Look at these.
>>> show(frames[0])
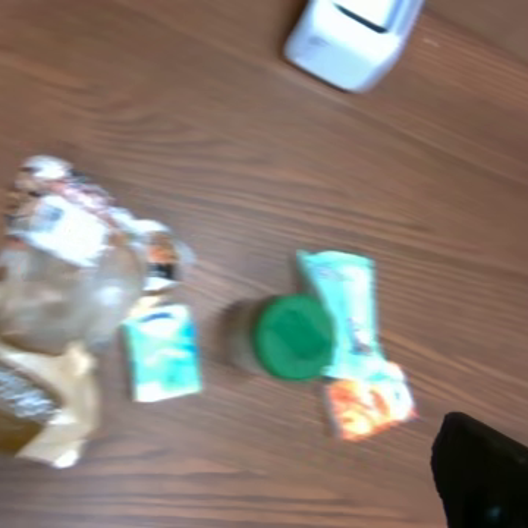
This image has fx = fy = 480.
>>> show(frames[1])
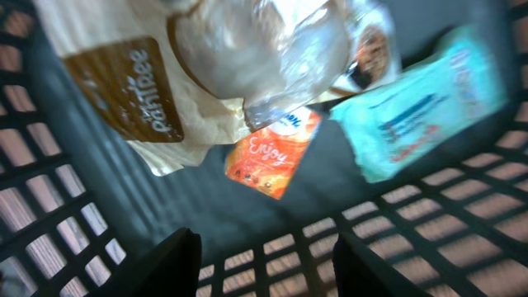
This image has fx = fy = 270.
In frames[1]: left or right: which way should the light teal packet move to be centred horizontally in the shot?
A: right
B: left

B

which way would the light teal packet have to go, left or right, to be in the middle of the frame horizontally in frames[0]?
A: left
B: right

B

